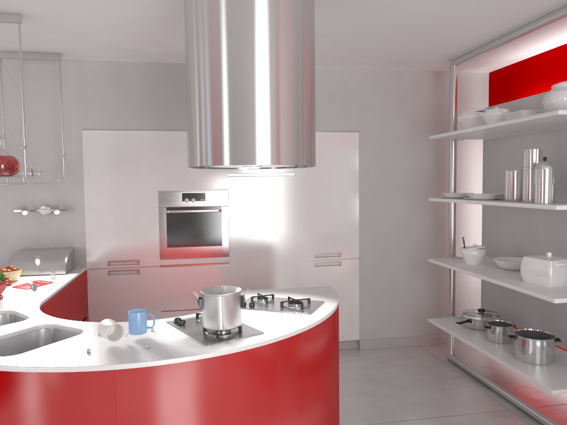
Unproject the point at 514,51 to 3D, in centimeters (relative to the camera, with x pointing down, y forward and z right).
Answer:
(-129, 392, 184)

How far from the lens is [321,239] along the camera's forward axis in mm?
4492

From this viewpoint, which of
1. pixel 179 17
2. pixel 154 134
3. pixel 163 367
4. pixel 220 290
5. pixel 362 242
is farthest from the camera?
pixel 362 242

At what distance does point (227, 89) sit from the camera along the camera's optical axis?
2173 mm

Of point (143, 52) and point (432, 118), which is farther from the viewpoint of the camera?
point (432, 118)

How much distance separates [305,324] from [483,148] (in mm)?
2739

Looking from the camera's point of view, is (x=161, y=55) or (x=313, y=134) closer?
(x=313, y=134)

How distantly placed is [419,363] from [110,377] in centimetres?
307

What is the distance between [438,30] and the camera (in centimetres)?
336

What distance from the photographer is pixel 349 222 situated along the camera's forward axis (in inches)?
178

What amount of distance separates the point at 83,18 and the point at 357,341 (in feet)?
11.5

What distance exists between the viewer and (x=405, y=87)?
179 inches

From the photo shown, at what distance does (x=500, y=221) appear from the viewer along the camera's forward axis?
408 centimetres

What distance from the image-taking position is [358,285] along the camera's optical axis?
4.58m

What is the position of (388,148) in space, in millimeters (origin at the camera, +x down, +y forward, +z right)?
(-598, 4554, 973)

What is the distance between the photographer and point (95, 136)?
4.09m

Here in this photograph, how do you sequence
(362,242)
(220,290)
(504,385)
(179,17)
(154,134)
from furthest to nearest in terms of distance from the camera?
(362,242) > (154,134) > (504,385) > (179,17) > (220,290)

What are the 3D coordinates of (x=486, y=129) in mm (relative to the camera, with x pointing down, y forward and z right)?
(-563, 3316, 1374)

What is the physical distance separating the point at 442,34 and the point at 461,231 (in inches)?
79.2

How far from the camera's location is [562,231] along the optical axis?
133 inches

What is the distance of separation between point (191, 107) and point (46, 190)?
2324mm

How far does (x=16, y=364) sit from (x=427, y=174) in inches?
148

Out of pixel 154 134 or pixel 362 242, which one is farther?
pixel 362 242
